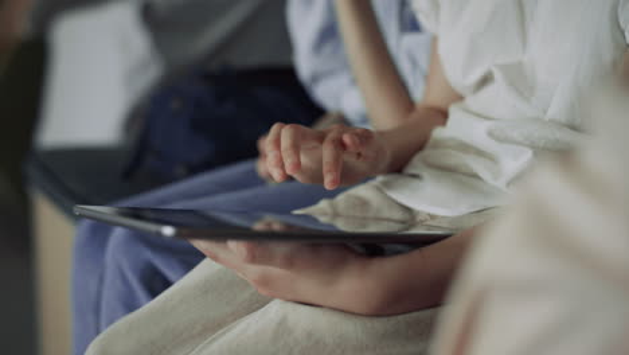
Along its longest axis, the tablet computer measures 0.250 m.
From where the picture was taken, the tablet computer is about 0.686 m away.
